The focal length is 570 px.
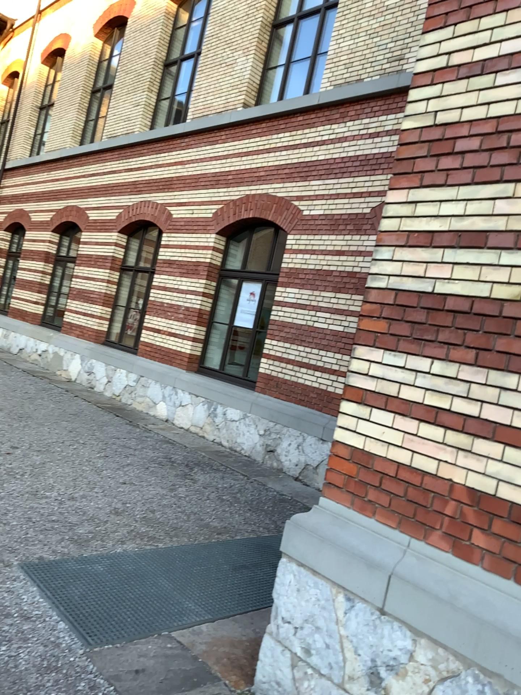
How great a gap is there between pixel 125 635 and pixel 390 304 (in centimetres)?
222

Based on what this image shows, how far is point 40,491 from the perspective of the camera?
4.72 m

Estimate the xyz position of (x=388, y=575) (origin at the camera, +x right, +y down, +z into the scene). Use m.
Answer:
(0.54, 0.99, 2.42)

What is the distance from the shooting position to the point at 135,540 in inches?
172

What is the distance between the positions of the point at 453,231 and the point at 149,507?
348 centimetres

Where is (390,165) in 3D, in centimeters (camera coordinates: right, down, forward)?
(66, -88, 288)

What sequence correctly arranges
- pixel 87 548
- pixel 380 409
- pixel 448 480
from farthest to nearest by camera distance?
pixel 87 548 → pixel 380 409 → pixel 448 480

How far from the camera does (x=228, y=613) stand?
11.6 feet

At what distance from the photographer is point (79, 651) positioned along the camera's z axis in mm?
2848

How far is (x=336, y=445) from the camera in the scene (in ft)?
9.37

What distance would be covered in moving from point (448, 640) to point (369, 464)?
2.57ft

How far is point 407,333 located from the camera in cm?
265

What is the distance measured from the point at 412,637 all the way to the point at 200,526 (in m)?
2.85

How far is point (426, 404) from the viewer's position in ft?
8.25

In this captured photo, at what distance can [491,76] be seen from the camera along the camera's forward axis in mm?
2529

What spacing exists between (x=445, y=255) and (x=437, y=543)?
124 centimetres

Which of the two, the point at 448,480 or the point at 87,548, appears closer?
the point at 448,480

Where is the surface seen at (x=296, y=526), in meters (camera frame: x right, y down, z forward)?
(0.18, 0.92, 2.82)

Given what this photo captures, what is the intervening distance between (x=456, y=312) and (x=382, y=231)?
2.03 feet

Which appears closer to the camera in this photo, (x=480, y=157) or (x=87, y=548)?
(x=480, y=157)

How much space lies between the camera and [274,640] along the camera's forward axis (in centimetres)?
278

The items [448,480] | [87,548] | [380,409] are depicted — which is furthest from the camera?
[87,548]
